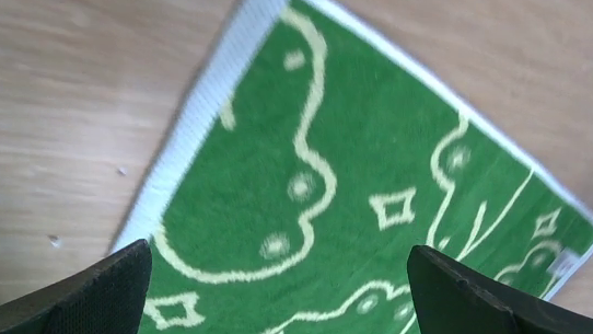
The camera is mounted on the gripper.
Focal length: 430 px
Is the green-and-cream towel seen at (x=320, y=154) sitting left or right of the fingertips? Right
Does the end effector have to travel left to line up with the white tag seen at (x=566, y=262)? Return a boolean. False
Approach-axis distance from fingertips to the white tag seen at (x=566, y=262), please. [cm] 16.3 cm
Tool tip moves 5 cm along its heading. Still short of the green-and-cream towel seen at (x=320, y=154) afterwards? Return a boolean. True
